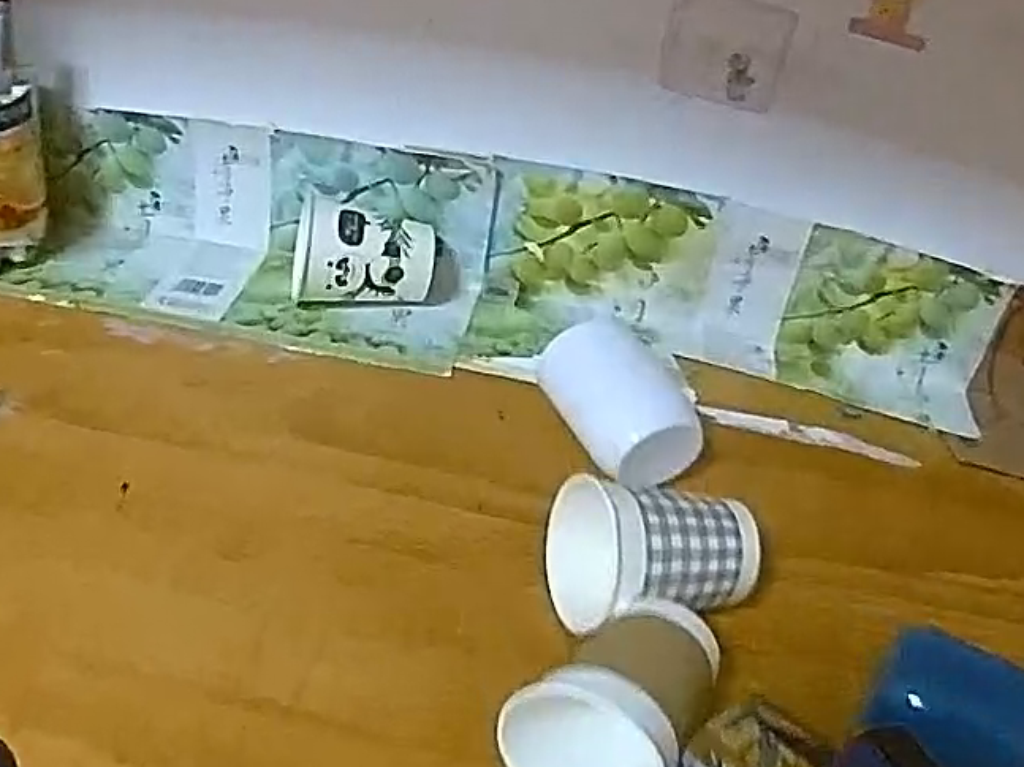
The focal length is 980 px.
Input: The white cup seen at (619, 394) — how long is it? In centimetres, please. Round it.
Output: Roughly 10 cm.
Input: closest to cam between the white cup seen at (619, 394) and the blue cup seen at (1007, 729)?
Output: The blue cup, I think.
